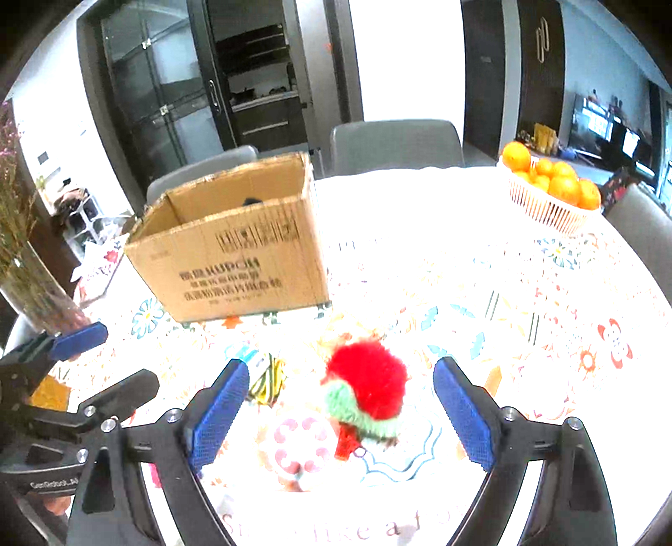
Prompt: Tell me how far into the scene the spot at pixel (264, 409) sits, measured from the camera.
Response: 24.6 cm

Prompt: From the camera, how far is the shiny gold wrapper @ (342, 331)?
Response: 25.5 cm

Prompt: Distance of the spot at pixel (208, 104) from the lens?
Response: 102.5 cm

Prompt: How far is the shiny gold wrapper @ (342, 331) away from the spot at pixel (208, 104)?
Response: 150.4 cm

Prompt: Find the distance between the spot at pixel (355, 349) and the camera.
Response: 21.5 cm

